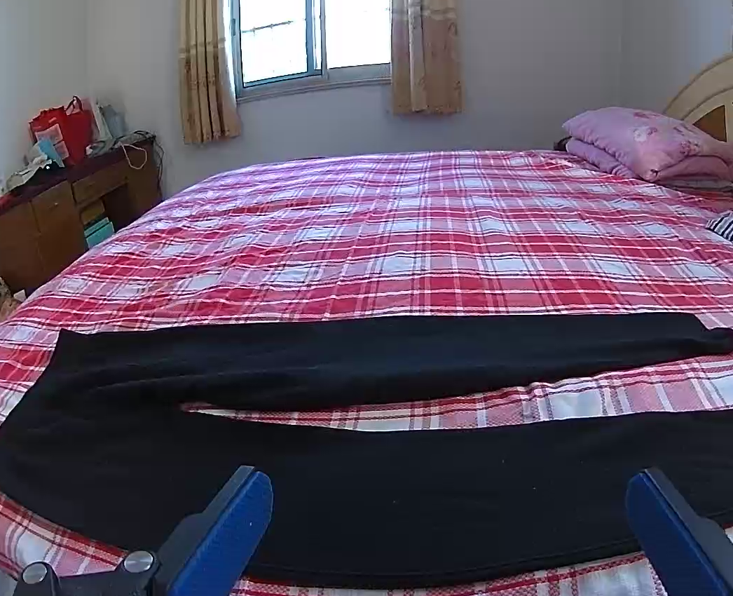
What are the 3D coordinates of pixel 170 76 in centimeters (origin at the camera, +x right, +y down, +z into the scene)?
(-121.8, -132.5, 216.1)

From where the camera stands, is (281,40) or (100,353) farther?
(281,40)

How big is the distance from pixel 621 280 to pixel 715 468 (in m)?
0.378

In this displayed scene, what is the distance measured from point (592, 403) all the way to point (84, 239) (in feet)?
7.385

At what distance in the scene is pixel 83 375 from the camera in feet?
1.342

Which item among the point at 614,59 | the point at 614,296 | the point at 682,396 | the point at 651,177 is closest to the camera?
the point at 682,396

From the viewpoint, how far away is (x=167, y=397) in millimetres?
381

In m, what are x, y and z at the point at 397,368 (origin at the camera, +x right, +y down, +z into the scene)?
(0.027, 0.063, 0.384)

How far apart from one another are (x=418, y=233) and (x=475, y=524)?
0.559 metres

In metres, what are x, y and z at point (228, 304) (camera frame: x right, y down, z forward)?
(-0.190, 0.006, 0.574)

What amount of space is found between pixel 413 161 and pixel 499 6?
49.24 inches

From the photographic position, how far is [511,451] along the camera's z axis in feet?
0.919

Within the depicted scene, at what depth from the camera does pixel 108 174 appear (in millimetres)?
1978

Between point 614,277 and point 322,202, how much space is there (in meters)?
0.653

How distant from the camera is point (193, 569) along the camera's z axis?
0.233 ft

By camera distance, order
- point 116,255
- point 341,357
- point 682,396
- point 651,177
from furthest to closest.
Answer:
point 651,177, point 116,255, point 341,357, point 682,396

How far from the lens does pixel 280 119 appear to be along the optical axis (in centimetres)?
224.7

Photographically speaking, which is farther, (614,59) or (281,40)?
(281,40)

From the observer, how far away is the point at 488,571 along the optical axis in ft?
0.688

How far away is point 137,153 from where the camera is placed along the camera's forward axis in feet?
7.126

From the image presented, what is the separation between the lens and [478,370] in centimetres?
36.1

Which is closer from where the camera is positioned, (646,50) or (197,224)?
(197,224)

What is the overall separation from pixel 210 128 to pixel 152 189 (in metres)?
0.516
